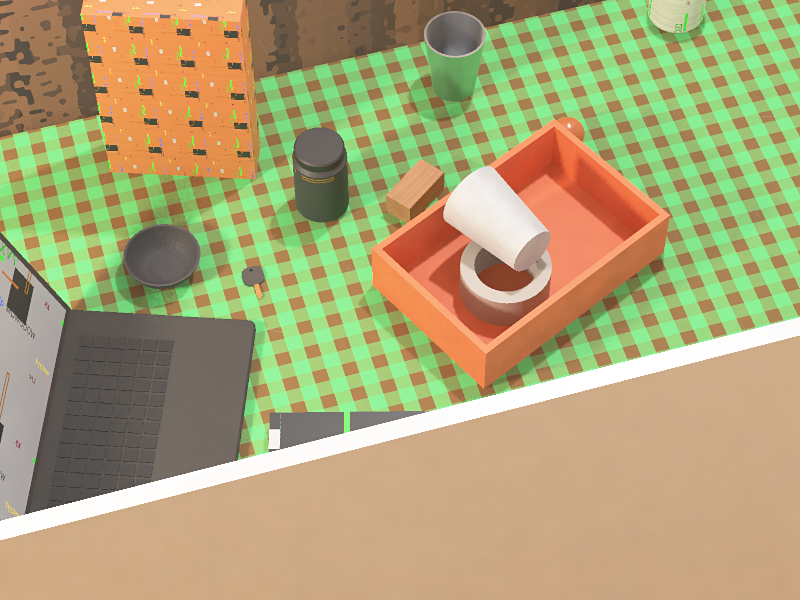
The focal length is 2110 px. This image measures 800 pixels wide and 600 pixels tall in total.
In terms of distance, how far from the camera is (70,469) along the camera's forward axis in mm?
2406

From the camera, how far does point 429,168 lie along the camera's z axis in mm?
2624

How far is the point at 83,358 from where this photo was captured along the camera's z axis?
8.174 feet

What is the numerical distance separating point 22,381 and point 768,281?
90.0 centimetres

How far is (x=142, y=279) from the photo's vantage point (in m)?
2.56

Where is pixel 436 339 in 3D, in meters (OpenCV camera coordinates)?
(0.043, 0.047, 2.507)

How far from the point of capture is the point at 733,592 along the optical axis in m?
2.56

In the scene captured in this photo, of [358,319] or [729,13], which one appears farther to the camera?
[729,13]

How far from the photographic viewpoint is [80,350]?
249.8cm

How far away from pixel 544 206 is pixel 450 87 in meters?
0.21

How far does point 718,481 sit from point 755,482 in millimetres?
53

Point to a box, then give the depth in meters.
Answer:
(174,86), 2.520 meters

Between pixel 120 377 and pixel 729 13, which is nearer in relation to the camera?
pixel 120 377

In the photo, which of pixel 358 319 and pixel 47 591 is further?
pixel 358 319

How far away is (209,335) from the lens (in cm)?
251.0

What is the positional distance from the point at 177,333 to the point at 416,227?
0.31 m

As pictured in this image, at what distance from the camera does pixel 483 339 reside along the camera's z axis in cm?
251.6

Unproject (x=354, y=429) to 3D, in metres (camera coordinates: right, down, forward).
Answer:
(-0.052, 0.149, 2.421)

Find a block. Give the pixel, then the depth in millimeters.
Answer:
(415,191), 2604 millimeters
